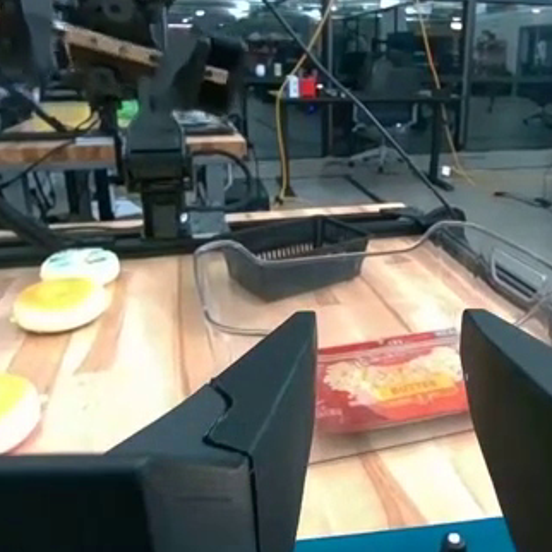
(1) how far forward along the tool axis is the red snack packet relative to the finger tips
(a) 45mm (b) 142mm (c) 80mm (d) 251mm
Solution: (d) 251mm
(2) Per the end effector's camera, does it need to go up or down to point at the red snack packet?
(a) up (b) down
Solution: (b) down
